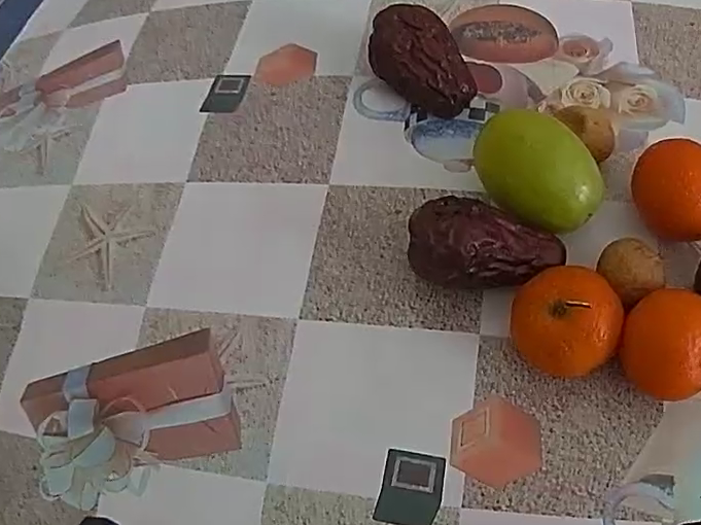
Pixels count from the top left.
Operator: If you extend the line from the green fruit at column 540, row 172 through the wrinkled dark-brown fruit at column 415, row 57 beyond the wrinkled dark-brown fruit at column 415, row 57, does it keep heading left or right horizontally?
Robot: left
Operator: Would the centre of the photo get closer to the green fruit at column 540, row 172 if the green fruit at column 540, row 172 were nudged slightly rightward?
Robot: no
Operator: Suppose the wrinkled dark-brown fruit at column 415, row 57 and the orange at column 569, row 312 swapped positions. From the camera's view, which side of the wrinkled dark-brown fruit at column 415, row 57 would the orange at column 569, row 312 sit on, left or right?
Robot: left
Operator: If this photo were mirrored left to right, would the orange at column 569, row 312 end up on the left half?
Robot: yes
